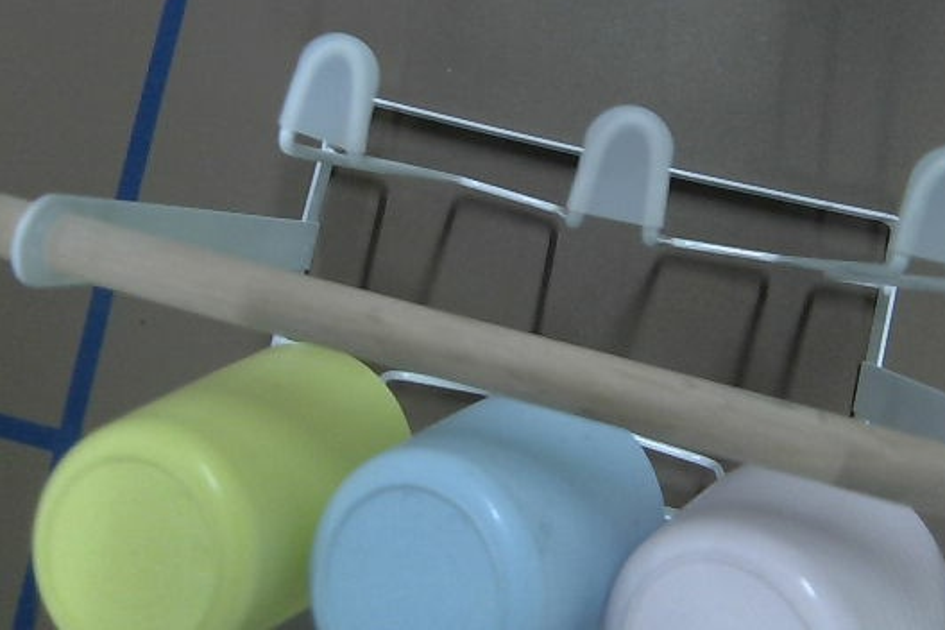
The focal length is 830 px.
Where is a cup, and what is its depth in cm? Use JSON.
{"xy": [178, 521], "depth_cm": 17.9}
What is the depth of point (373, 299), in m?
0.167
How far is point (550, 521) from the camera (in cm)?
18.3
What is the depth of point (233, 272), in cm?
17.0
